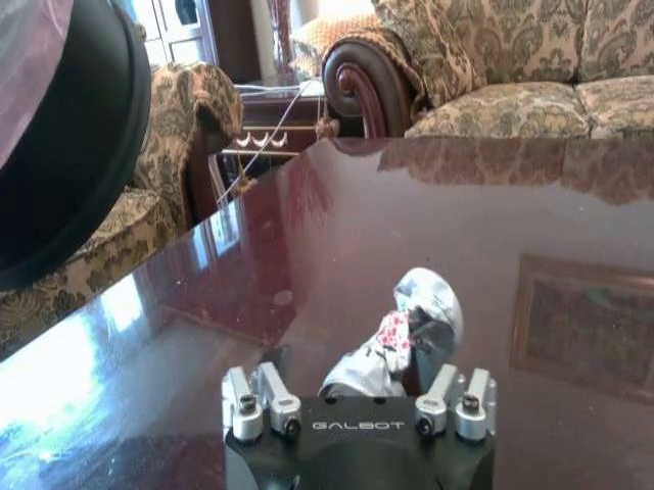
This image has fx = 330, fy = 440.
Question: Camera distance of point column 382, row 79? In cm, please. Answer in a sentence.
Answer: Point column 382, row 79 sits 117 cm from the camera.

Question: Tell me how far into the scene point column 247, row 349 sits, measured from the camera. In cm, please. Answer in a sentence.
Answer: From where the picture was taken, point column 247, row 349 is about 31 cm away.

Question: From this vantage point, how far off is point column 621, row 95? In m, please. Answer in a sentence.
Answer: From the viewpoint of this photo, point column 621, row 95 is 1.01 m away.

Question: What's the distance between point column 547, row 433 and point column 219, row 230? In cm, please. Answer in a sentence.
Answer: Between point column 547, row 433 and point column 219, row 230, the distance is 45 cm.

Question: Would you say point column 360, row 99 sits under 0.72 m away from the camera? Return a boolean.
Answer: false

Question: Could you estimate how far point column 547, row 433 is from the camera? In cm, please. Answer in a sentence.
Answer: The camera is separated from point column 547, row 433 by 21 cm.

